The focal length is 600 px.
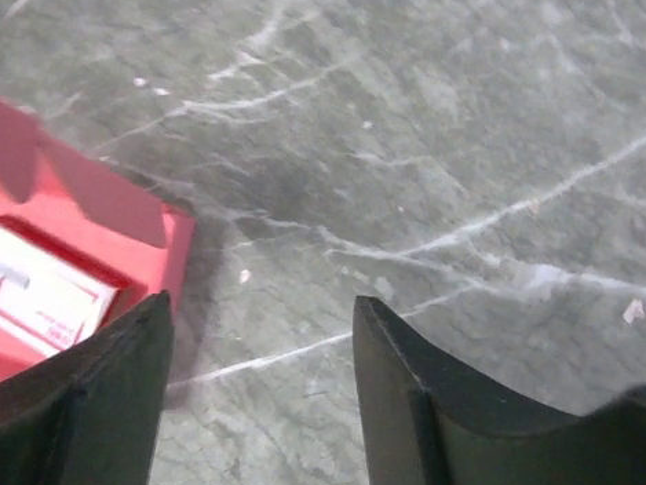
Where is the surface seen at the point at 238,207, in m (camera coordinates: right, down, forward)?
(-0.034, -0.014, 0.238)

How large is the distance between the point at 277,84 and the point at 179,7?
5.5 centimetres

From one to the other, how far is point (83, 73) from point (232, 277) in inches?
4.37

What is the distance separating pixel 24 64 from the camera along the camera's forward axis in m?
0.256

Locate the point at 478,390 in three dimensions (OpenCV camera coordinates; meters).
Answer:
(0.022, 0.021, 0.086)

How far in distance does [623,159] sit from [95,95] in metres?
0.209

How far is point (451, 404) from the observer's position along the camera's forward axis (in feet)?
0.261

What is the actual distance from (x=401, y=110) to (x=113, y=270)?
5.21 inches

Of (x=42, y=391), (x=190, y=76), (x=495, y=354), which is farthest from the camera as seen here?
(x=190, y=76)

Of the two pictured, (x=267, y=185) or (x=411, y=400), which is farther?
(x=267, y=185)

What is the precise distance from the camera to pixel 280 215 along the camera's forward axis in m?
0.235

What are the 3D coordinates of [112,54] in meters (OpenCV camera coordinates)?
(-0.091, -0.081, 0.249)

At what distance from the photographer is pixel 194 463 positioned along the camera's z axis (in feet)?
0.774

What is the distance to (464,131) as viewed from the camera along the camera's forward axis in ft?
0.737

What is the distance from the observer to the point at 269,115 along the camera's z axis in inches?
9.33

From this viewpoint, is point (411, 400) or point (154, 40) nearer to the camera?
point (411, 400)

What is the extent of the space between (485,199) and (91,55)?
0.572 feet

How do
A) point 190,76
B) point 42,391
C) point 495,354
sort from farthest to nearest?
1. point 190,76
2. point 495,354
3. point 42,391

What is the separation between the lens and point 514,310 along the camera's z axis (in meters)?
0.219

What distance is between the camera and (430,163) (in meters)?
0.226

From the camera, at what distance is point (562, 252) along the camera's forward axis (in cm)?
21.7
